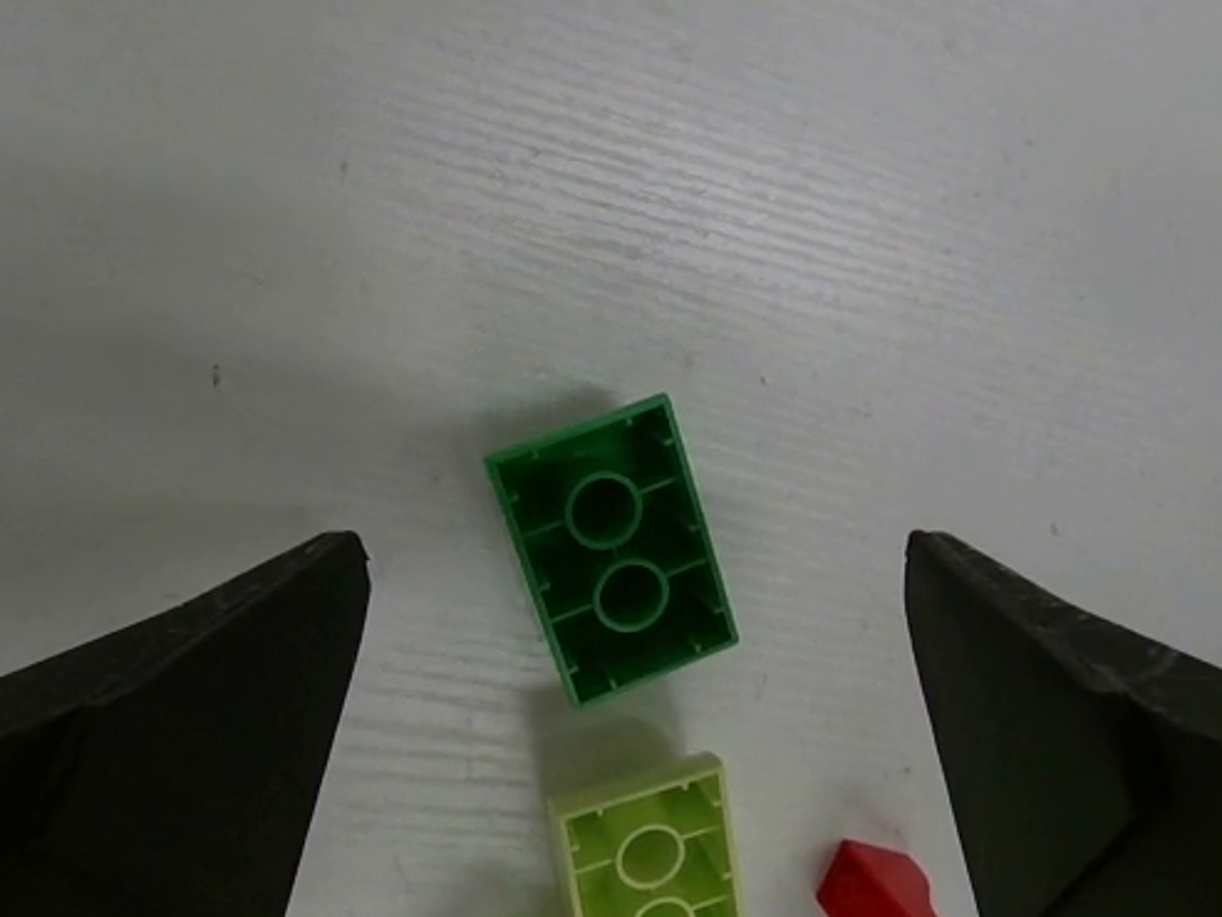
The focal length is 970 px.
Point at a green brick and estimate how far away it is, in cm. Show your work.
Position in the image: (601, 506)
Edge pixels: (526, 582), (702, 522)
Apparent span = √((702 − 526)² + (582 − 522)²) = 186 px
Actual span ≈ 3.1 cm
Distance = focal length × actual span ÷ apparent span = 970 × 3.1 ÷ 186 = 16.2 cm
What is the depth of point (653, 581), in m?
0.166
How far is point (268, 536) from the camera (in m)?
0.165
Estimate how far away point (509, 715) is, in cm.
18.5
